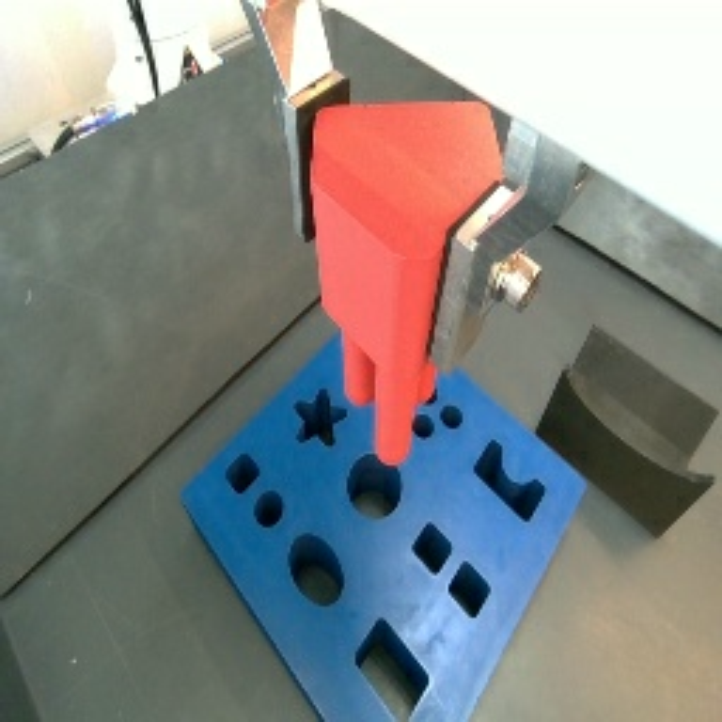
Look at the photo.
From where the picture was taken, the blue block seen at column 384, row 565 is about 31.4 centimeters away.
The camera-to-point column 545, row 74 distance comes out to 6.9 centimeters.
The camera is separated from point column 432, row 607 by 30.0 centimeters.
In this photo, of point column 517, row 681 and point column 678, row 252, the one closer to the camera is point column 517, row 681.
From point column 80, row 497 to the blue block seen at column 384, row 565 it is 25.9 centimeters.
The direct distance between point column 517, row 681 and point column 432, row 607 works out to 8.7 centimeters.
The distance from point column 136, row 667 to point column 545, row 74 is 37.8 centimeters.
